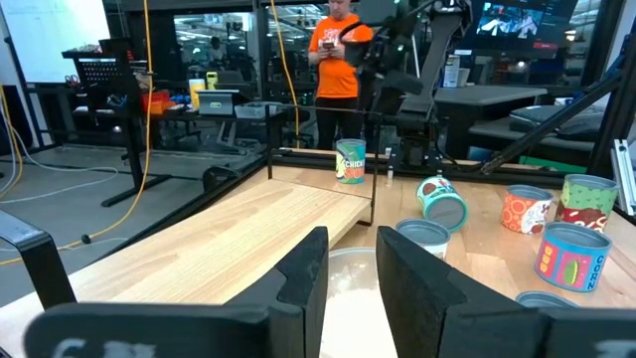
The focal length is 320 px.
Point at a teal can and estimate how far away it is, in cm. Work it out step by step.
Location: (350, 147)
Edge pixels: (350, 139), (350, 183)
Span in pixels = 183 - 139 = 44 px
Physical span ≈ 9.3 cm
Distance = focal length × physical span / span in pixels = 320 × 9.3 / 44 = 67.6 cm
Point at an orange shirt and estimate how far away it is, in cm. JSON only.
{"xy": [339, 81], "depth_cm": 223.4}
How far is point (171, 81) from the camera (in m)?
3.569
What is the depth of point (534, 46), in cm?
105.4
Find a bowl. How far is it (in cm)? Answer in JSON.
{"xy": [356, 331], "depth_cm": 29.5}
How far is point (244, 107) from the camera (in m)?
2.006
